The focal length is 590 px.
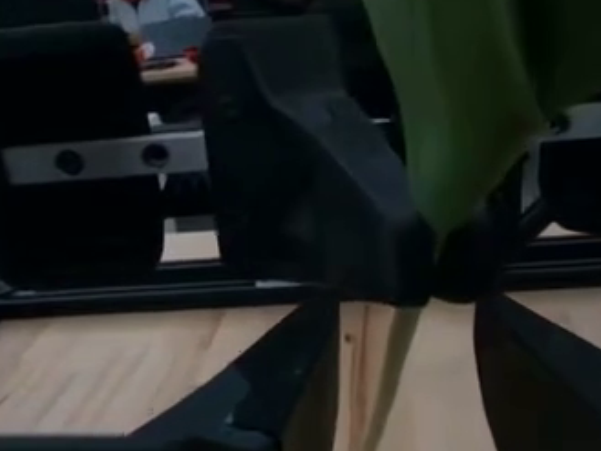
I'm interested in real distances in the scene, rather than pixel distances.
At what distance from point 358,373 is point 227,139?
379mm

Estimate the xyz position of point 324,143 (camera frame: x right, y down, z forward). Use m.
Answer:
(0.004, -0.015, 0.105)

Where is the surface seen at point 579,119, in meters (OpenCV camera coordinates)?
(0.076, -0.029, 0.153)

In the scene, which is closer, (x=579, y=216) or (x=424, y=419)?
(x=579, y=216)

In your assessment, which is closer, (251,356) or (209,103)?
(251,356)

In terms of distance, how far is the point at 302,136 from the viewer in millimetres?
111

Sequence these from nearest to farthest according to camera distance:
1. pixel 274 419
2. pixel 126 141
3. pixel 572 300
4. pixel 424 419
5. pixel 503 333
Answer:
pixel 274 419 < pixel 503 333 < pixel 126 141 < pixel 424 419 < pixel 572 300

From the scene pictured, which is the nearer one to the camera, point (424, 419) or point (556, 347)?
point (556, 347)

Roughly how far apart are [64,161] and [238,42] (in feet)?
0.198

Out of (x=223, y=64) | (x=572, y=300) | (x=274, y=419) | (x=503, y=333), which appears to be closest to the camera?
(x=274, y=419)

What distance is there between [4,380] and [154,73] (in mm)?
2148

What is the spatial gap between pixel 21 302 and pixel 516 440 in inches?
25.76

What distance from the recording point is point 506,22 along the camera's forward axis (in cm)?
6.7

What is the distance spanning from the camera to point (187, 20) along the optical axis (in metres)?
2.812

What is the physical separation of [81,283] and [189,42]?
2801 mm

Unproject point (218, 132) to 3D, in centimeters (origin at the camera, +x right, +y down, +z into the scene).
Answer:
(-1.8, -2.1, 13.7)

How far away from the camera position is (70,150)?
0.159 m

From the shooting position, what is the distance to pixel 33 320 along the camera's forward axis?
641 millimetres

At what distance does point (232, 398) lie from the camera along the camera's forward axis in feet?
0.220

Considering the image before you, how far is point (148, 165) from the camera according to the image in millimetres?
158

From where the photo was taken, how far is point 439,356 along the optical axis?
1.582 ft

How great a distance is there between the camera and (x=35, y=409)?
0.509 meters

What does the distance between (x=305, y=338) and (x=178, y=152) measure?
0.275 ft
